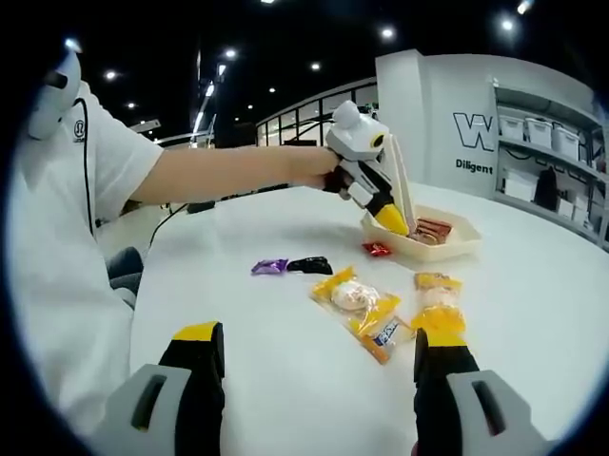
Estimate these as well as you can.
> In terms of distance from the camera, by what margin does pixel (401, 105) exceed pixel (253, 184) (mm)?
About 1800 mm
> Straight-line distance, pixel (416, 129) to pixel (192, 209) (mm)?
About 2625 mm
> Answer this for the image: pixel (416, 129) closer to the camera than pixel (440, 276)?
Nope
